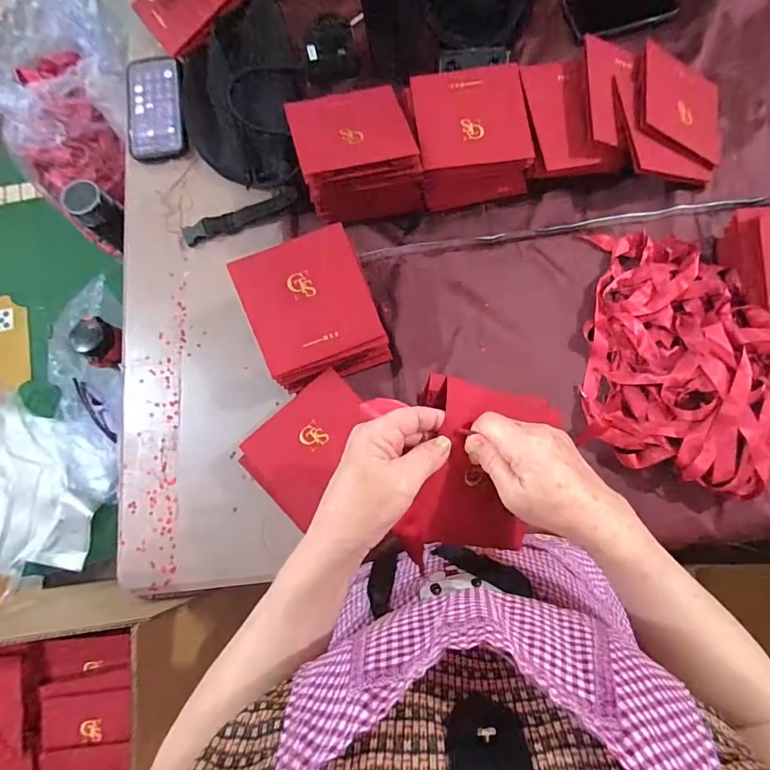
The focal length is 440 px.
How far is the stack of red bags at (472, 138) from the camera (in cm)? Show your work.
Opposite edges: (465, 69), (485, 203)
Actual size across the line of sight ≈ 18.2 cm
Size in pixels = √((485 − 465)² + (203 − 69)²) = 135 px
Depth = focal length × actual size / size in pixels = 440 × 18.2 / 135 = 59.3 cm
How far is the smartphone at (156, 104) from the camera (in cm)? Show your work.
Opposite edges: (149, 58), (158, 162)
Actual size across the line of sight ≈ 15.3 cm
Size in pixels = √((158 − 149)² + (162 − 58)²) = 104 px
Depth = focal length × actual size / size in pixels = 440 × 15.3 / 104 = 64.7 cm
